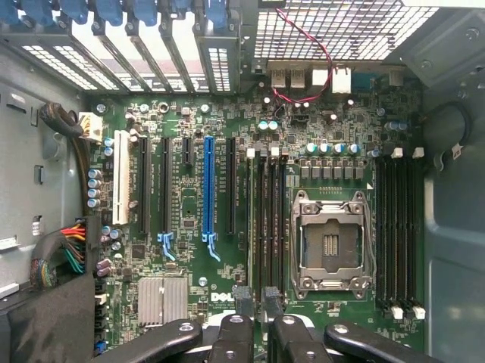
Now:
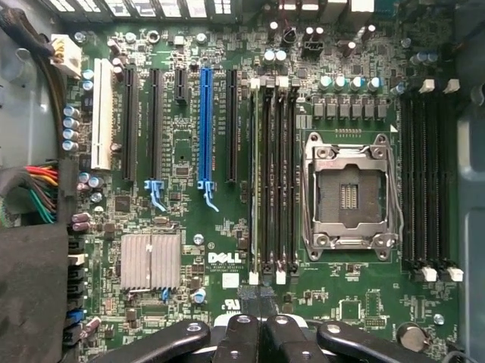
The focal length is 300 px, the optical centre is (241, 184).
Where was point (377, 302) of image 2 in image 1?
hidden
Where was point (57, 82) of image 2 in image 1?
[83, 148]
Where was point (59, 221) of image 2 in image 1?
[87, 271]
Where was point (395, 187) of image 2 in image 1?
[370, 237]
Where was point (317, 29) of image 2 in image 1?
[304, 104]
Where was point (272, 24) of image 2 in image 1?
[265, 99]
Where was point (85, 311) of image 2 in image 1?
[107, 342]
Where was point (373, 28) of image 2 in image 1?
[351, 102]
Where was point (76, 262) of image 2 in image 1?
[100, 302]
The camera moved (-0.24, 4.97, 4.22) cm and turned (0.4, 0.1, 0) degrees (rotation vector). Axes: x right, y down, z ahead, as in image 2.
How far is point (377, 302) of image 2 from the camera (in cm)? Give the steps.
In image 1: hidden, so can't triangulate
Depth by eye ≈ 24.0 cm
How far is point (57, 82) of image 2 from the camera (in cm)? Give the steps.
In image 1: (83, 148)
Lens distortion: small
With the camera's turn undone = (83, 148) rotated by (-0.4, -0.1, 0) degrees = (82, 150)
Disparity in y = 150 − 82 = 68 px
Pixels from centre = 150 − 184 = -34 px
Depth = (focal length × move down − pixels from centre × move ahead) / disparity = (300 × 4.97 − (-34) × 4.22) / 68 = (1491 − (-143.48)) / 68 = 1634.48 / 68 = 24.0 cm
